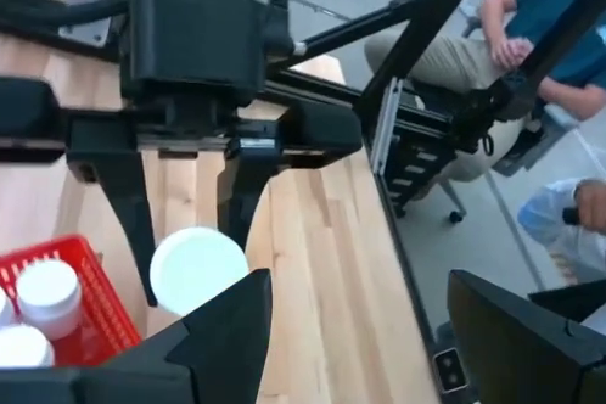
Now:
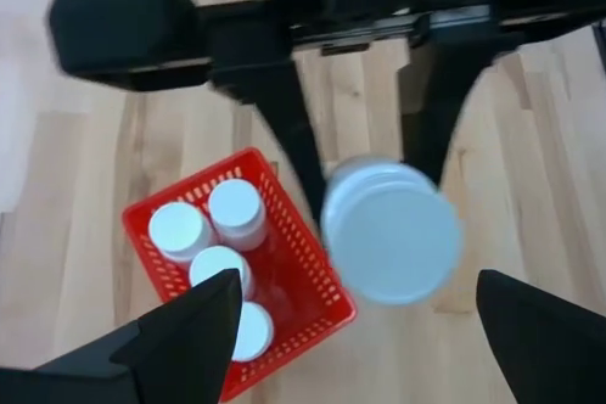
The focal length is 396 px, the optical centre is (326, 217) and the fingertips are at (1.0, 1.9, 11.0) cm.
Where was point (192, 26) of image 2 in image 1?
[56, 119]
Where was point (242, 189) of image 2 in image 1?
[59, 269]
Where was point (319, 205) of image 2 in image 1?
[148, 263]
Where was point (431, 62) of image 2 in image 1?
[237, 167]
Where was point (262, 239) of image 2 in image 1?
[74, 325]
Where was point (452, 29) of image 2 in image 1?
[251, 150]
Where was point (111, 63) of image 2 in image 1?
out of view
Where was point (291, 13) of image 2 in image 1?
[138, 123]
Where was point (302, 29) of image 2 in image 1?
[145, 135]
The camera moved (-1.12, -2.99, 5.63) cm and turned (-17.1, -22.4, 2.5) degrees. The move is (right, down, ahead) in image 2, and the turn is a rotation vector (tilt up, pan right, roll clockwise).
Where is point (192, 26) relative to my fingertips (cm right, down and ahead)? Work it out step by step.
In image 1: (56, 119)
Lens distortion: too large to triangulate
Depth ≈ 12.2 cm
Right of the camera = (x − centre x) × depth ÷ focal length = (192 − 326) × 12.2 ÷ 396 = -4.1 cm
Down from the camera = (y − centre y) × depth ÷ focal length = (26 − 217) × 12.2 ÷ 396 = -5.9 cm
Offset = (right, down, depth) − fingertips = (-4.1, -5.9, 12.2) − (1.0, 1.9, 11.0) = (-5.1, -7.8, 1.2) cm
Between the fingers? no
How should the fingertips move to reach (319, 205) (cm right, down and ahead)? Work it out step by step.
In image 1: (148, 263)
Lens distortion: small
Without the rotation = (148, 263) rotated by (17.1, 22.4, -2.5) degrees = (313, 147)
Shift in y = 147 − 205 = -58 px
Pixels from centre = 147 − 217 = -70 px
Depth = (focal length × move down − pixels from centre × move ahead) ÷ shift = (396 × (-2.99) − (-70) × 5.63) ÷ (-58) = (-1184.04 − (-394.1)) ÷ (-58) = -789.94 ÷ (-58) = 13.6 cm
Right of the camera = (x − centre x) × depth ÷ focal length = (319 − 326) × 13.6 ÷ 396 = -0.2 cm
Down from the camera = (y − centre y) × depth ÷ focal length = (205 − 217) × 13.6 ÷ 396 = -0.4 cm
Offset = (right, down, depth) − fingertips = (-0.2, -0.4, 13.6) − (1.0, 1.9, 11.0) = (-1.2, -2.3, 2.6) cm
Between the fingers? no
